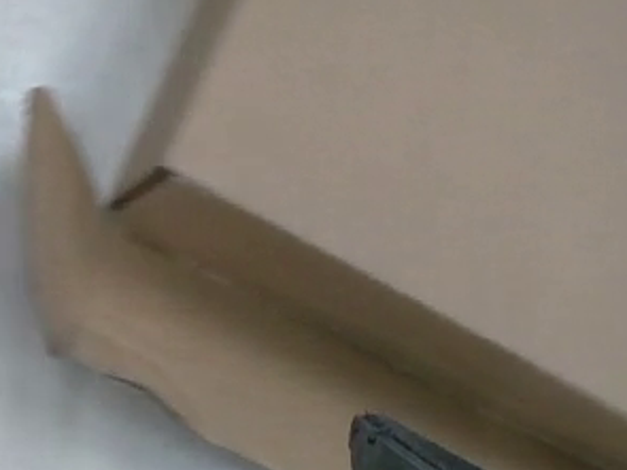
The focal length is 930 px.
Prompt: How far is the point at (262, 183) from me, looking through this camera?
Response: It's roughly 221 millimetres from the lens.

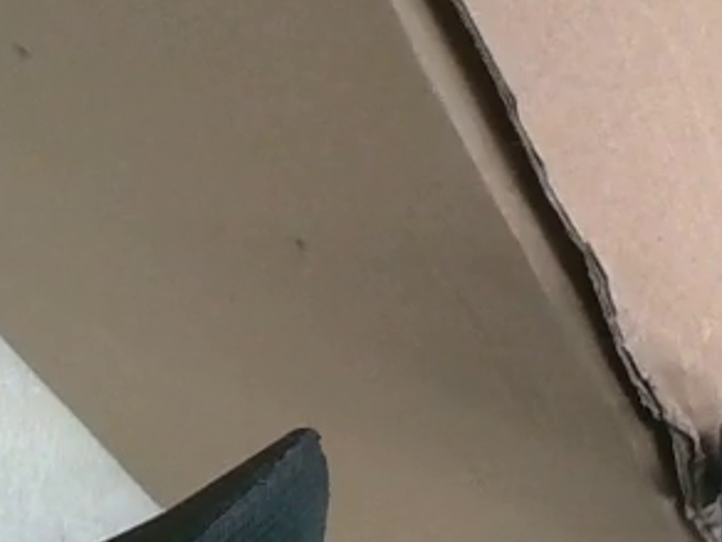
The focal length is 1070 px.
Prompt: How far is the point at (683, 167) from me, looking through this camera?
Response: It's roughly 139 millimetres from the lens.

